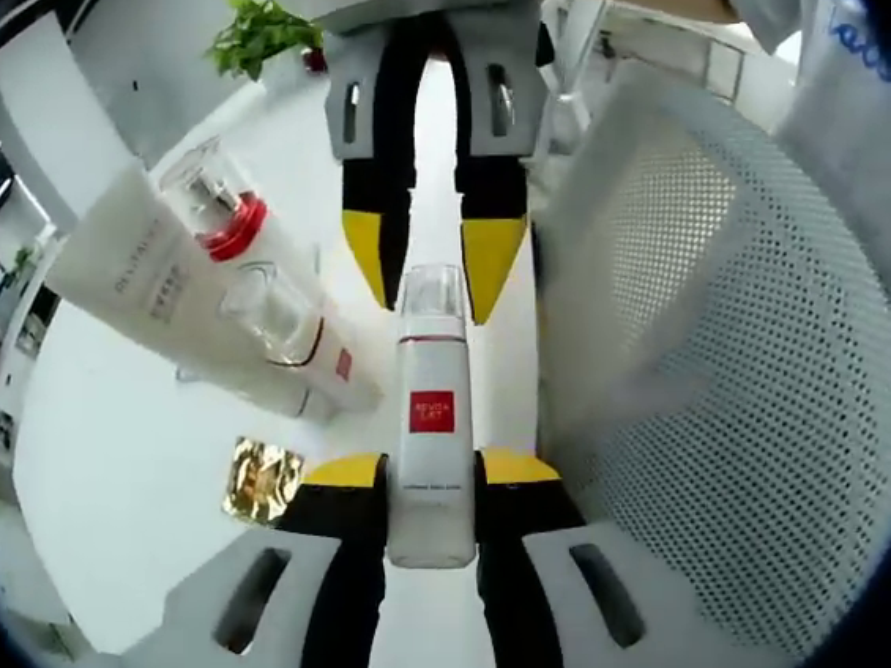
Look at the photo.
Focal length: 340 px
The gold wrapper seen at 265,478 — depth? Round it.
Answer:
20 centimetres.
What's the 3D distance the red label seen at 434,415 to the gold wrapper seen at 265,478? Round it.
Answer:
16 centimetres.
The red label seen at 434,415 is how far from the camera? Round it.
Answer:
11 centimetres.
